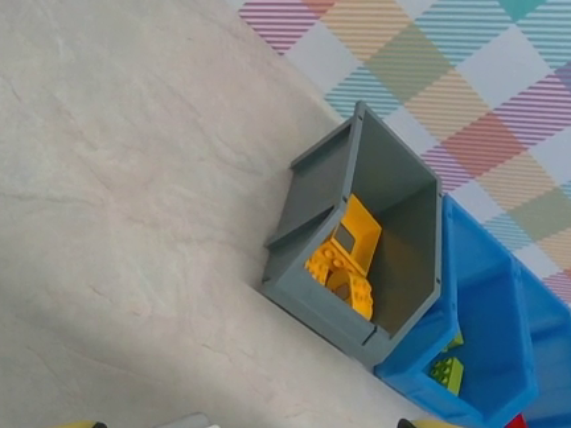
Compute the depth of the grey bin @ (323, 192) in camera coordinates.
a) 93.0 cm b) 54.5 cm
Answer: b
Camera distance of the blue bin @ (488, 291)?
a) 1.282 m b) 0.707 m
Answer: b
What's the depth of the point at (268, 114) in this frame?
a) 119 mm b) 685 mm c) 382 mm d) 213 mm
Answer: b
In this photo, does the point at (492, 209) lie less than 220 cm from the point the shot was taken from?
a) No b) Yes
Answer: b
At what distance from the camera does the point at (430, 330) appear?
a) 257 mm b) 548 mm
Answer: b
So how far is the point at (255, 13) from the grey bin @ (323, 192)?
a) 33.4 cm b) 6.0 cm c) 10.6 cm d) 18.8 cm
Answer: a
